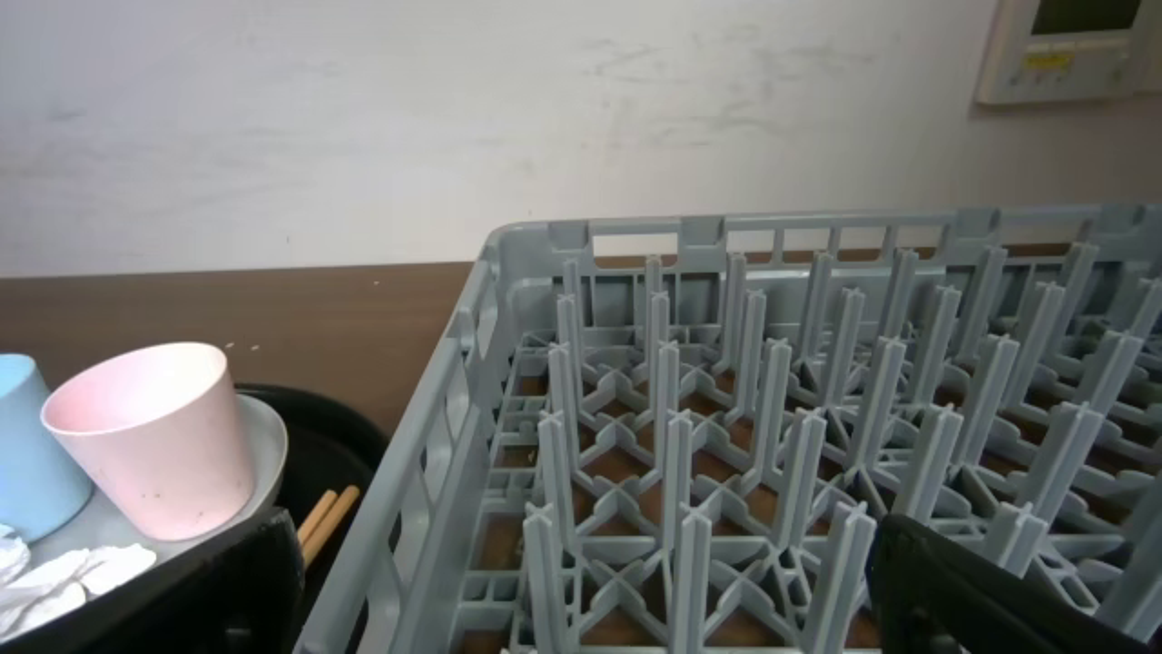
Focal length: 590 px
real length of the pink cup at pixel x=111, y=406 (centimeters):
10.0
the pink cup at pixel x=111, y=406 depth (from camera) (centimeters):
30.3
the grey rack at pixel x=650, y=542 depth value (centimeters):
28.0
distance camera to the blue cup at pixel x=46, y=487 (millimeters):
312
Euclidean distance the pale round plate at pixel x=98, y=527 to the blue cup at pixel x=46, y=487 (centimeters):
3.4
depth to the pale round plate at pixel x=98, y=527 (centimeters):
32.4
